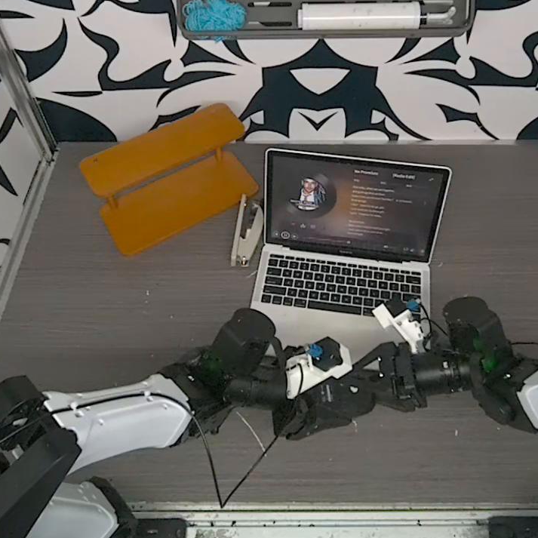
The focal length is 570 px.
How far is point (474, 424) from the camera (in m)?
0.858
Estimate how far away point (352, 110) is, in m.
1.207
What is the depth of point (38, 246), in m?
1.064
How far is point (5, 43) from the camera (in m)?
1.049
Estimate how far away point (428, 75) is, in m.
1.147
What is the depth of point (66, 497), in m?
0.559
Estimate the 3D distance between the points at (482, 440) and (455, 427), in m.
0.041
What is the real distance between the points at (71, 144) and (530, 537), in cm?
107.9
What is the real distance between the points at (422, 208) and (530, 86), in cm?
41.1
